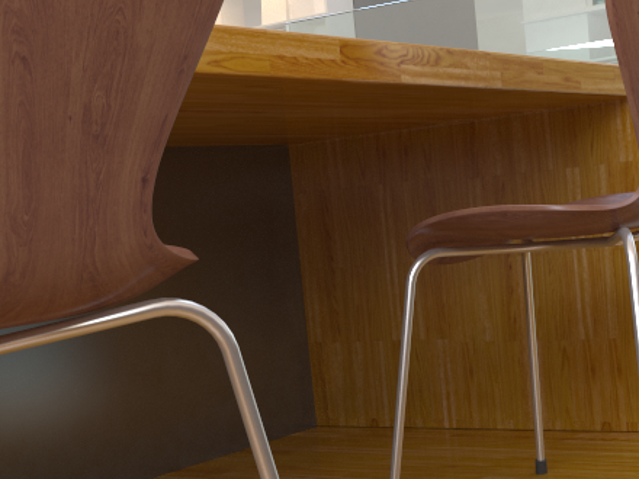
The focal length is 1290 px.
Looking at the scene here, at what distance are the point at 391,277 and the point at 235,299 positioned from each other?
0.29m

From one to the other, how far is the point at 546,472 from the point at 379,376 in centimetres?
61

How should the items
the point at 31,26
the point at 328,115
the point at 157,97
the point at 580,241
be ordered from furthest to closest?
the point at 328,115 > the point at 580,241 > the point at 157,97 > the point at 31,26

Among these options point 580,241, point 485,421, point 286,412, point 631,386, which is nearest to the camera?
point 580,241

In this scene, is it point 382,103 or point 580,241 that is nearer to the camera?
point 580,241

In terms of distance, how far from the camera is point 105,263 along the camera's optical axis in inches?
31.2

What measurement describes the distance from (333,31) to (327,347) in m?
0.62

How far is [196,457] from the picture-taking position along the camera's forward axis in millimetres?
2262

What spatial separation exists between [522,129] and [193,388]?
73 cm

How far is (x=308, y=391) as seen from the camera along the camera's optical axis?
2.53 m

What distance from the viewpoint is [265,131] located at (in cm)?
211

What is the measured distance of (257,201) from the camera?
8.02 ft

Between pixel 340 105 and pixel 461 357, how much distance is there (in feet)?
2.40

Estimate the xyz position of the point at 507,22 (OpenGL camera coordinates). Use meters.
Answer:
(0.34, 0.39, -2.35)

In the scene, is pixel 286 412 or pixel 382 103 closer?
pixel 382 103

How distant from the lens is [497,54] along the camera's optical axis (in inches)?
68.1

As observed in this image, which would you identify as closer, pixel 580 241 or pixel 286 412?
pixel 580 241

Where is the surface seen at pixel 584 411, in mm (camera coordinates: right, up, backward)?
(456, -296, -2181)

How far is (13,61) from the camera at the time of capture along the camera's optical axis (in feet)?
2.36

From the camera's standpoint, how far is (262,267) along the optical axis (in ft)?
8.01

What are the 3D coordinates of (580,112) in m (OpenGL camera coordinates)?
(0.44, 0.21, -2.15)

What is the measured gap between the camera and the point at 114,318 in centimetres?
84

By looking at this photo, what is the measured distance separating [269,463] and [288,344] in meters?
1.61
